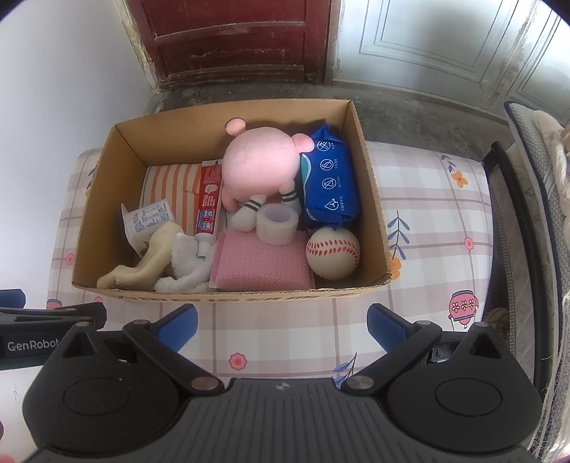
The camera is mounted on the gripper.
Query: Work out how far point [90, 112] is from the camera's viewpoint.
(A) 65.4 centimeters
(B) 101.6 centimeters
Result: A
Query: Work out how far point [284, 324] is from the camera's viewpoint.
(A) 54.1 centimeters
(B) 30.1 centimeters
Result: B
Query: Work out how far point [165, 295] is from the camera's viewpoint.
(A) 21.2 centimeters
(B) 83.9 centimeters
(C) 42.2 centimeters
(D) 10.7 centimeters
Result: A
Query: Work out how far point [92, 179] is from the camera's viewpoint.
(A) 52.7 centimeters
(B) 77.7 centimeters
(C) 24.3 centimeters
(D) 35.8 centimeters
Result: C
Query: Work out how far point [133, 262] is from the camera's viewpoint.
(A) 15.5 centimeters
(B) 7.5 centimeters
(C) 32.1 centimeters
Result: C
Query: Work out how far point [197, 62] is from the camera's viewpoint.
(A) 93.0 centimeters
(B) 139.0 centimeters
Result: A
